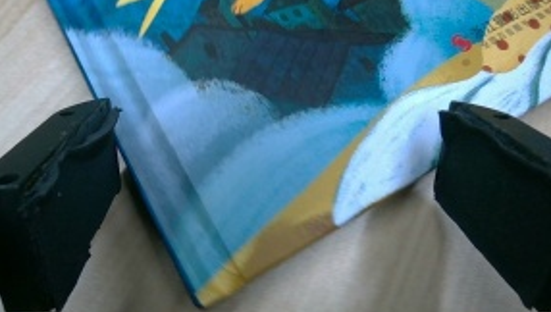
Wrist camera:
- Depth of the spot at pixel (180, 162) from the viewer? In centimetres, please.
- ~9.5 centimetres
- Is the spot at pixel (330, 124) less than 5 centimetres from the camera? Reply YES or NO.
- NO
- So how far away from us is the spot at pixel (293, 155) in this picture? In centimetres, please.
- ~9.8 centimetres
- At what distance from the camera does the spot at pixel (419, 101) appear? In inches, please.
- ~4.2 inches
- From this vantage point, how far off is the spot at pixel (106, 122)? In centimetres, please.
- ~8.4 centimetres
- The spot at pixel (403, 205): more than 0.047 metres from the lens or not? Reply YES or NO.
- YES
